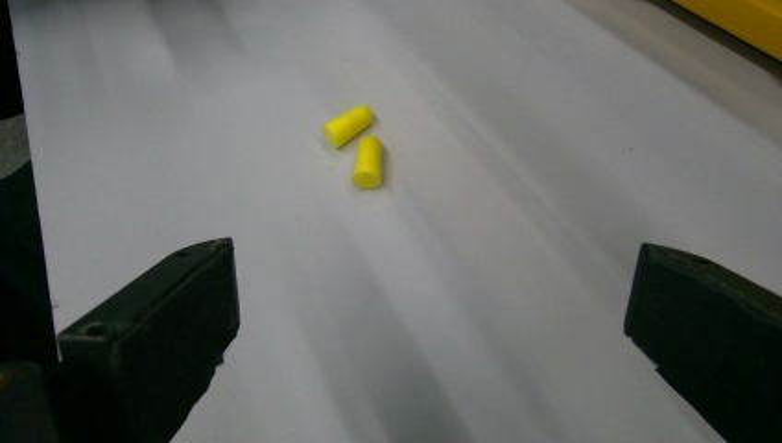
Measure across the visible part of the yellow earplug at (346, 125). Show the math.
Real span: about 2.5 cm
Edges: (326, 139), (369, 110)
Span in pixels = sqrt((369 - 326)^2 + (139 - 110)^2) = 52 px
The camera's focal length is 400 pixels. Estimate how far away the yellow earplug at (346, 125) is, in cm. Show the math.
Distance = focal length * real span / span in pixels = 400 * 2.5 / 52 = 19.2 cm
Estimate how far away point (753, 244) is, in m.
0.145
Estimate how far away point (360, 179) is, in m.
0.174
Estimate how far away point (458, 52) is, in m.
0.214
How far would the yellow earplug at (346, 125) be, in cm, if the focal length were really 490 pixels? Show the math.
Distance = focal length * real span / span in pixels = 490 * 2.5 / 52 = 23.6 cm
